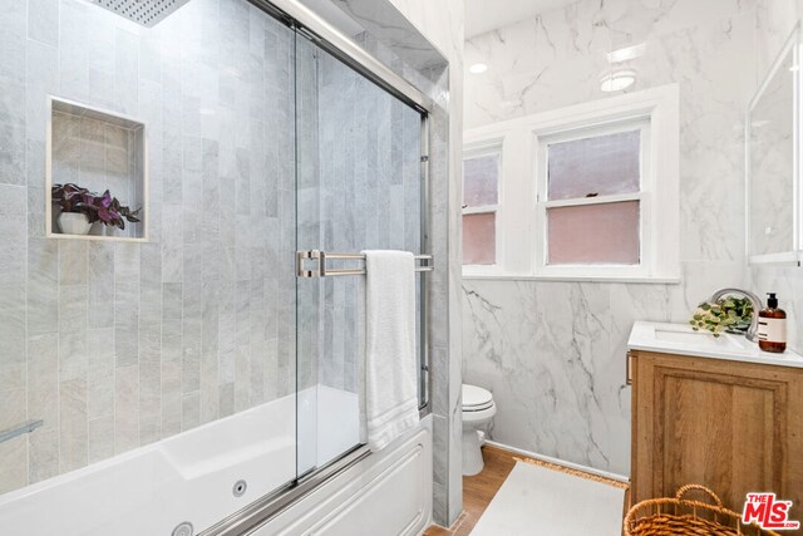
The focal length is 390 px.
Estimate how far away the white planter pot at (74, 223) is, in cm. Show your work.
Edge pixels: (57, 224), (91, 224)
Actual size ≈ 12.8 cm
Size in pixels = 91 − 57 = 34 px
Depth = focal length × actual size ÷ size in pixels = 390 × 12.8 ÷ 34 = 146.8 cm
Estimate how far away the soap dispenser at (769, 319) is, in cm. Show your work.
Edge pixels: (771, 292), (771, 352)
Actual size ≈ 22.2 cm
Size in pixels = 352 − 292 = 60 px
Depth = focal length × actual size ÷ size in pixels = 390 × 22.2 ÷ 60 = 144.3 cm
